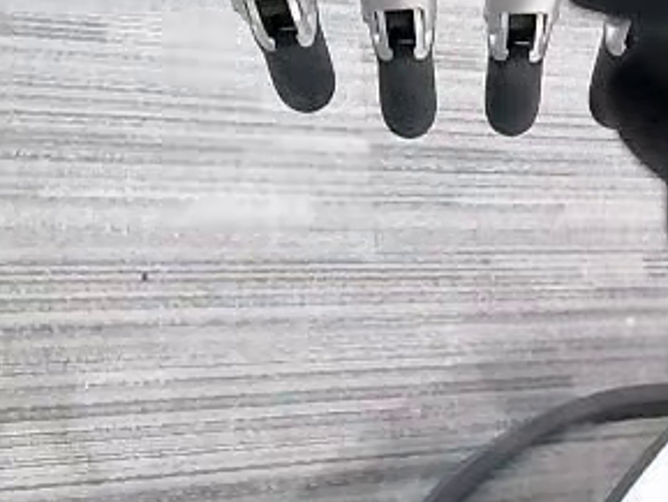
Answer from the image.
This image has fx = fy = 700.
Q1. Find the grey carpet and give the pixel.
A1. (65,227)

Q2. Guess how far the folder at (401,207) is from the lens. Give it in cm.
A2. No folder in view, so I can't say.

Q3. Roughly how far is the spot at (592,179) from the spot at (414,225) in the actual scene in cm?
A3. Roughly 18.7 centimeters in a straight line.

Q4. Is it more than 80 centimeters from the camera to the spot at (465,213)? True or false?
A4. False

